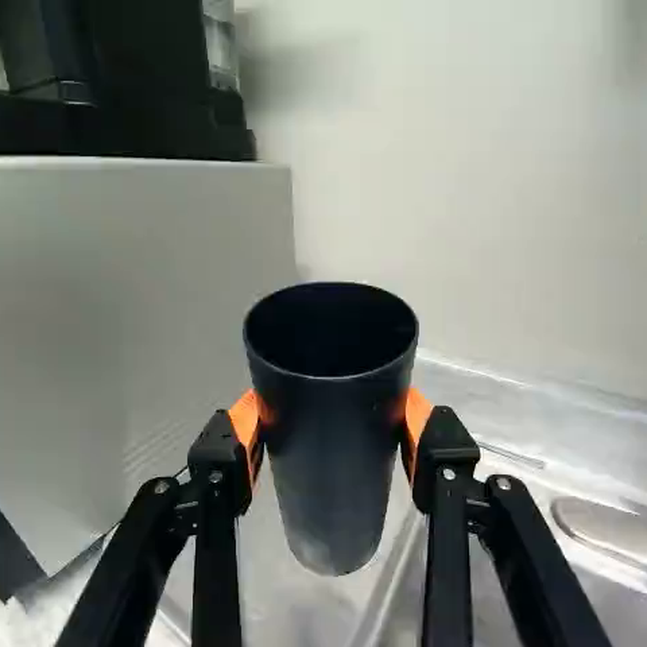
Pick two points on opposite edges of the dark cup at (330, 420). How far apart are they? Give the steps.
Physical size: about 16.6 cm
Opposite edges: (330, 283), (330, 573)
Size in pixels = 573 - 283 = 290 px
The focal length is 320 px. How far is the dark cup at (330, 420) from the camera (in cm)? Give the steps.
Distance from the camera = focal length * physical size / size in pixels = 320 * 16.6 / 290 = 18.3 cm
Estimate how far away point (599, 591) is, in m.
0.277
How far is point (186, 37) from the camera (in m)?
0.273
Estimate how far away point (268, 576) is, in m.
0.273
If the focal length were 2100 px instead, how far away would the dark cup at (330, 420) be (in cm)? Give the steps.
Distance from the camera = focal length * physical size / size in pixels = 2100 * 16.6 / 290 = 120.2 cm
